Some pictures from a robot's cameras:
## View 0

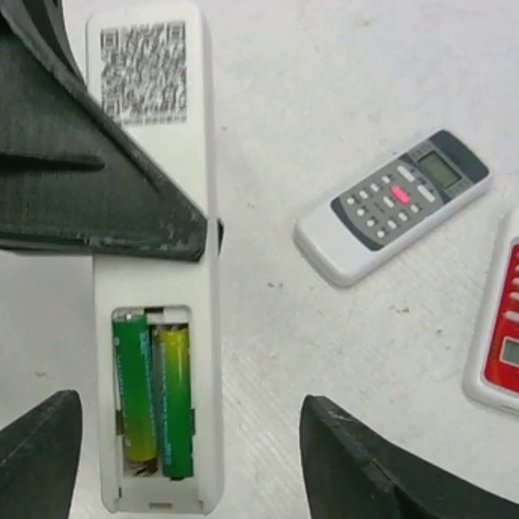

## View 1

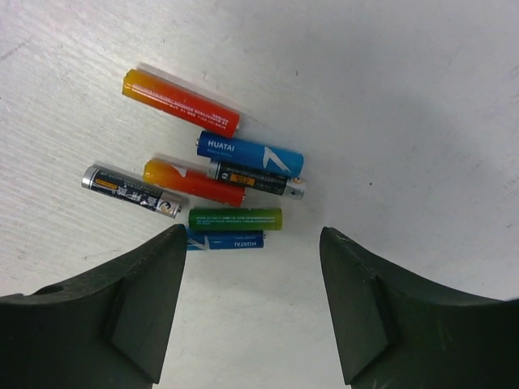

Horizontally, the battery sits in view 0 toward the left.
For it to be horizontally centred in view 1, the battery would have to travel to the right.
